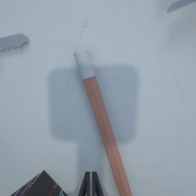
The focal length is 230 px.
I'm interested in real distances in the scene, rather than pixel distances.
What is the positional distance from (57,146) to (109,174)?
36 millimetres

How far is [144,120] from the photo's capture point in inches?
4.53

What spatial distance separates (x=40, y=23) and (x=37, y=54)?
0.052 ft

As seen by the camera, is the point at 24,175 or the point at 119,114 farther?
the point at 24,175

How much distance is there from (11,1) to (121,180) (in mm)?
111

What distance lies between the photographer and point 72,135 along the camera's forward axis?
0.130m

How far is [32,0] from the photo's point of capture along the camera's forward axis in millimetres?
111

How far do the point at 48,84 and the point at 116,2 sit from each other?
0.055 metres

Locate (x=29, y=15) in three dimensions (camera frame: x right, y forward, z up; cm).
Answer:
(-3.5, 11.3, 4.2)

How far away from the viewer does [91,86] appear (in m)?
0.109

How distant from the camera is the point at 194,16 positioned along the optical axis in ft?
0.309

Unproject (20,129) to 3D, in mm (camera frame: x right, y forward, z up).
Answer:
(-49, 140, -20)

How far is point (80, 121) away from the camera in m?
0.126

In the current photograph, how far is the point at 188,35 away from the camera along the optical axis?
0.097 m

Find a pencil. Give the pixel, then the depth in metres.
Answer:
[102, 120], 0.114 metres

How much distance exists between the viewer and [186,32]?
0.097 meters
